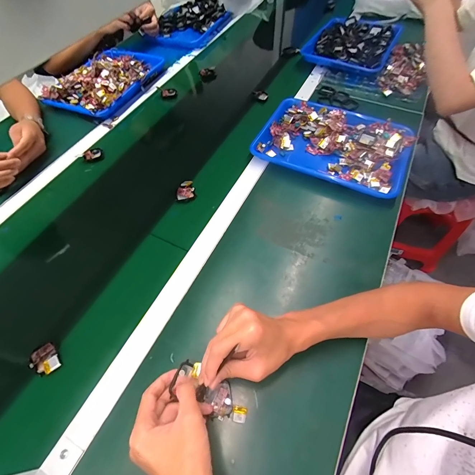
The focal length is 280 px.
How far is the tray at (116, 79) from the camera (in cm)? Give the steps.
Edge pixels: (40, 98), (163, 60)
True span ≈ 39.6 cm
Span in pixels = √((163 - 40)² + (98 - 60)²) = 129 px
Depth = focal length · true span / span in pixels = 280 · 39.6 / 129 = 86.0 cm
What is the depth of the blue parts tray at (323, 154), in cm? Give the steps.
Edge pixels: (264, 125), (408, 168)
True span ≈ 35.8 cm
Span in pixels = √((408 - 264)² + (168 - 125)²) = 150 px
Depth = focal length · true span / span in pixels = 280 · 35.8 / 150 = 66.8 cm
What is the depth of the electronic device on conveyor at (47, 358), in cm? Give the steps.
Edge pixels: (29, 367), (57, 351)
True span ≈ 5.0 cm
Span in pixels = √((57 - 29)² + (367 - 351)²) = 32 px
Depth = focal length · true span / span in pixels = 280 · 5.0 / 32 = 43.8 cm
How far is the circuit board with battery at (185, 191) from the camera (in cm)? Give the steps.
Edge pixels: (186, 180), (186, 201)
True span ≈ 4.7 cm
Span in pixels = 201 - 180 = 21 px
Depth = focal length · true span / span in pixels = 280 · 4.7 / 21 = 62.7 cm
